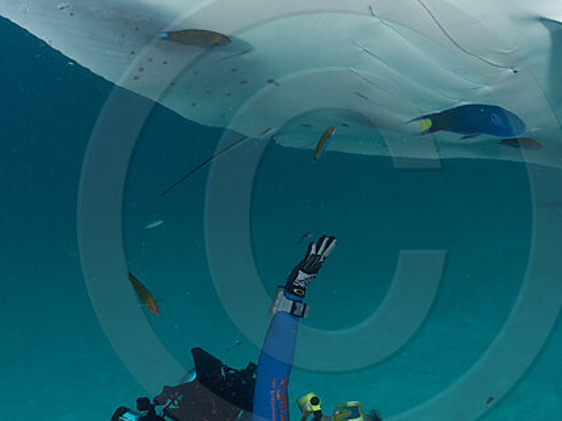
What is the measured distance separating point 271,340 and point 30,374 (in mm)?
8298

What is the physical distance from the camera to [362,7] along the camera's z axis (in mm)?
2370

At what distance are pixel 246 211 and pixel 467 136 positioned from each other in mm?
14270

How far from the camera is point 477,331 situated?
894cm

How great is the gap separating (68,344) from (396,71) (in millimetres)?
9873

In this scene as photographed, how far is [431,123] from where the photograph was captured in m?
2.99

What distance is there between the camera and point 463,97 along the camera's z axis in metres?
2.89

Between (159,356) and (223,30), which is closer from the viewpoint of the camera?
(223,30)

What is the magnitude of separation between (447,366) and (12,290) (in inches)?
498

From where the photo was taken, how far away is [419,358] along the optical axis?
27.3ft

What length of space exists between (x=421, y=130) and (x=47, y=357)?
919 cm

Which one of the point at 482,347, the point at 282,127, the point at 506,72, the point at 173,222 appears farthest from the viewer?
the point at 173,222

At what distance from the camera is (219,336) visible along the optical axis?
34.7 ft

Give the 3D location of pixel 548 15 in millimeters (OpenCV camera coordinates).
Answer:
(858, -627, 1949)

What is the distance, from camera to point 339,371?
837 cm

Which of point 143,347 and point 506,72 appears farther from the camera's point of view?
point 143,347

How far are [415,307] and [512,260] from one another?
295 centimetres

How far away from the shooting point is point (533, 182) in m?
4.28

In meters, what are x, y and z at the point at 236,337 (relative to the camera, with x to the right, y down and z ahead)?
(-0.71, 2.13, 10.70)

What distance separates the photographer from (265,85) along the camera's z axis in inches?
124

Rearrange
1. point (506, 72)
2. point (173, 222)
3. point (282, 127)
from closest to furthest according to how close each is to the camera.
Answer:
point (506, 72)
point (282, 127)
point (173, 222)

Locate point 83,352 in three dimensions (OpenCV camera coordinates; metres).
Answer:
(-3.23, 2.34, 10.79)
